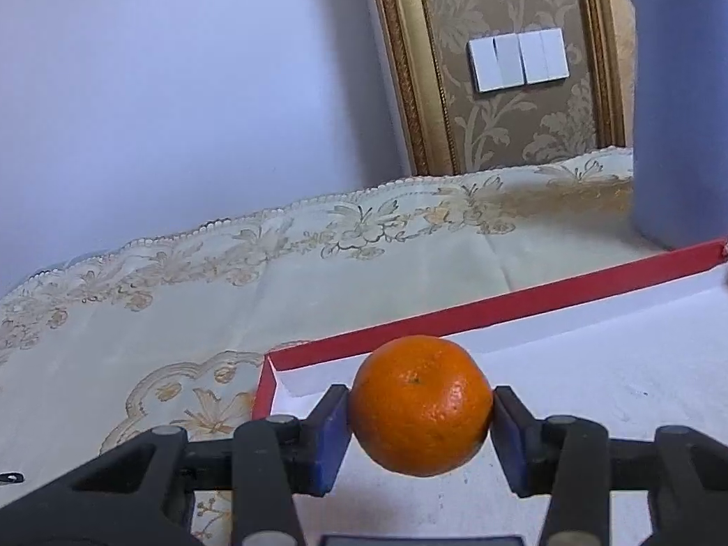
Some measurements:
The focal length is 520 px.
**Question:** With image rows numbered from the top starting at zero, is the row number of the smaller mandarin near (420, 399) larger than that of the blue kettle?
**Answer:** Yes.

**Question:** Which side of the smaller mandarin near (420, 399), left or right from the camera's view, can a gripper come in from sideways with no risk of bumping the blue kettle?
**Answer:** Left.

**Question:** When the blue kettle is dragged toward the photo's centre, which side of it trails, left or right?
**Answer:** Right.

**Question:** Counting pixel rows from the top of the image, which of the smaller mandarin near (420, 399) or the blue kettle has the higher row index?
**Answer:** The smaller mandarin.

